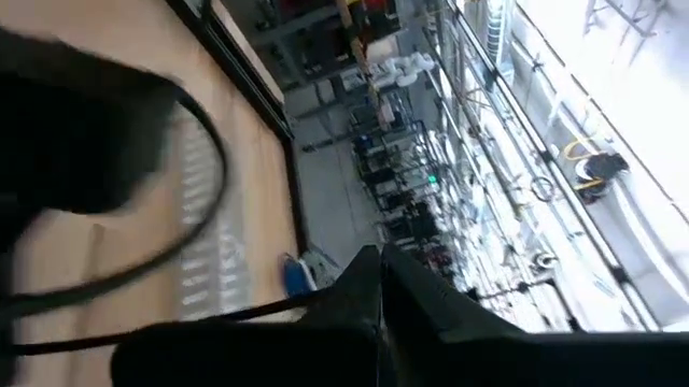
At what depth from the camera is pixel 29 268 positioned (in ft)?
0.623

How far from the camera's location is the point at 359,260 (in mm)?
91

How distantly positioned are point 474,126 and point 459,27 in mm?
1297

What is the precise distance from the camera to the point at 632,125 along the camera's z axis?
3.121m

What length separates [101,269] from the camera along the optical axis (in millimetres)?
231

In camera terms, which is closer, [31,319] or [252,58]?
[31,319]

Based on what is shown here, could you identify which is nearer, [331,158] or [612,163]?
[612,163]

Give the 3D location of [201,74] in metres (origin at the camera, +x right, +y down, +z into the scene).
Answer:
(-0.192, -0.163, 0.460)

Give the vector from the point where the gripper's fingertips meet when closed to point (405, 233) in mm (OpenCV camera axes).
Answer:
(791, 480, 4630)

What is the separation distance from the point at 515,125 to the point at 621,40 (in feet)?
4.622

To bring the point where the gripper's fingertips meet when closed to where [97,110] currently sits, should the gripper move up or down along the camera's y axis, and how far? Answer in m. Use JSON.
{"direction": "up", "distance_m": 0.042}

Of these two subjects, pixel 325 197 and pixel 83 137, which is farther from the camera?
pixel 325 197

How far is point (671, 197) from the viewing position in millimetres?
2903

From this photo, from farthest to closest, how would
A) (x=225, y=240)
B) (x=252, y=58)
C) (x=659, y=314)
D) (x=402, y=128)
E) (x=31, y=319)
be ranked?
(x=402, y=128), (x=659, y=314), (x=252, y=58), (x=225, y=240), (x=31, y=319)

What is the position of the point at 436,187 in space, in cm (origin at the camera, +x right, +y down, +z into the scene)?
(123.0, -13.1, 475.2)

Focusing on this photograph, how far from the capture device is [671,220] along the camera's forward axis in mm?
2964

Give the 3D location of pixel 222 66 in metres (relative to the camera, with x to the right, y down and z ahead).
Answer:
(-0.188, -0.199, 0.527)

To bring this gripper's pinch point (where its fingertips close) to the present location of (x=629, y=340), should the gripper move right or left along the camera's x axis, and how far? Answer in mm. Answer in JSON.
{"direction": "right", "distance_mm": 19}

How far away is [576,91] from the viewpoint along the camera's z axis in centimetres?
359.1

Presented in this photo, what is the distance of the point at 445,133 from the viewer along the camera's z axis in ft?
15.519

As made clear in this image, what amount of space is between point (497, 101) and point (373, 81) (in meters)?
2.030

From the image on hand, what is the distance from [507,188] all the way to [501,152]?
48.7 cm

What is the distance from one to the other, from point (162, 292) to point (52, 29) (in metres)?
0.214

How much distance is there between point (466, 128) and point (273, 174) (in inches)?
177.67

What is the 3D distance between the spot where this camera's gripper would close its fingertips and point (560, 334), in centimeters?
7.5

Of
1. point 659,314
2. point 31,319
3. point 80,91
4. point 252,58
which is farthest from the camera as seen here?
point 659,314

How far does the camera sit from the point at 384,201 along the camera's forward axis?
472.7 cm
